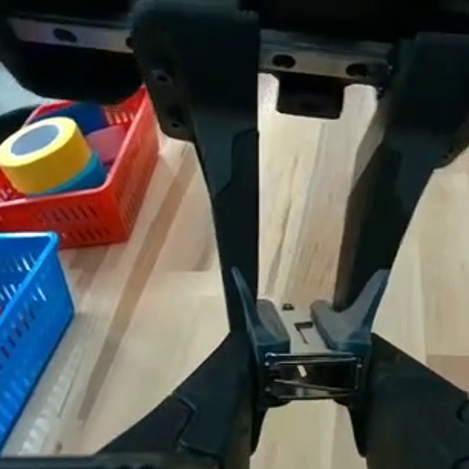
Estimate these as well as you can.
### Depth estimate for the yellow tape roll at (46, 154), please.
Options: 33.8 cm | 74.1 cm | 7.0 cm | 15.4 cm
33.8 cm

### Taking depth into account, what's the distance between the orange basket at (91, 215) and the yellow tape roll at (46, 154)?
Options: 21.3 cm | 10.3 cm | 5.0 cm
5.0 cm

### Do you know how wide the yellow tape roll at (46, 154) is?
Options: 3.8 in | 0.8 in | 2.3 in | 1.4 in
2.3 in

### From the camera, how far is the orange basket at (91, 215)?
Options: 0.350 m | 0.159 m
0.350 m

